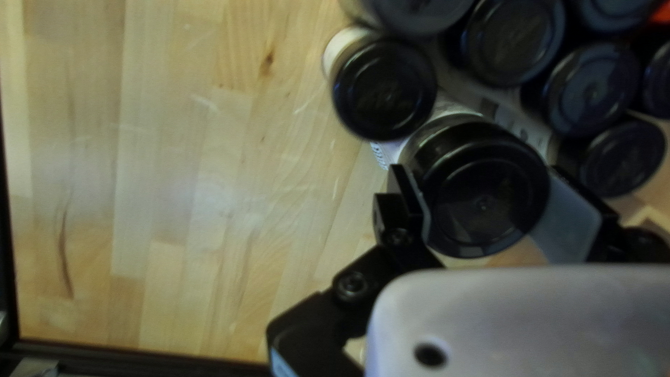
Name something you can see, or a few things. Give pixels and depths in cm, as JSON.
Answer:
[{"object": "jar", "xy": [485, 192], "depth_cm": 13.7}]

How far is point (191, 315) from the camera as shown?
342 millimetres

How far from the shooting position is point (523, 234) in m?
0.15

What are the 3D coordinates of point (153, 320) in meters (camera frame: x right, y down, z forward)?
(-0.162, 0.129, 0.341)

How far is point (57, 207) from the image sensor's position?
280 millimetres

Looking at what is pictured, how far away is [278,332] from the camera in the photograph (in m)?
0.10

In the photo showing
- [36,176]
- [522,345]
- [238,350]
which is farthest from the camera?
[238,350]

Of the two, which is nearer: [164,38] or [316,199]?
[164,38]

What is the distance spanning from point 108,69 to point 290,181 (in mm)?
143

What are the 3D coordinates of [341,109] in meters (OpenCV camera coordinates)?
(0.006, -0.031, 0.153)

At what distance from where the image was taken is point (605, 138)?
173 millimetres

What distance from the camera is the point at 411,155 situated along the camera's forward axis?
0.499 ft

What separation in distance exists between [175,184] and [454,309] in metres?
0.25

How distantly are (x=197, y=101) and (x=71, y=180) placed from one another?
11.6cm

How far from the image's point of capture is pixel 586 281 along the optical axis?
0.284 ft

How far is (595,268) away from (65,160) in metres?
0.31

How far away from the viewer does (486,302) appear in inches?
3.24

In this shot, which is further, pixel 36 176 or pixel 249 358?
pixel 249 358
